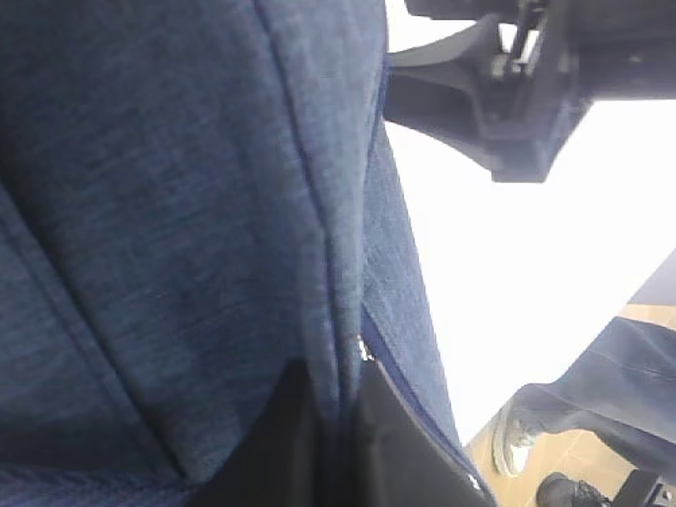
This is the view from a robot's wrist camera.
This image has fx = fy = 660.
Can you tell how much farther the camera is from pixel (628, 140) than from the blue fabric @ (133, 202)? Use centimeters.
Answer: Looks like 34.5 cm.
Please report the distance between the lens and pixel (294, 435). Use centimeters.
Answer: Pixel (294, 435) sits about 9.1 cm away.
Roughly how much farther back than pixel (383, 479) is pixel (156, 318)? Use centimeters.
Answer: Pixel (156, 318) sits 4.4 cm further back.
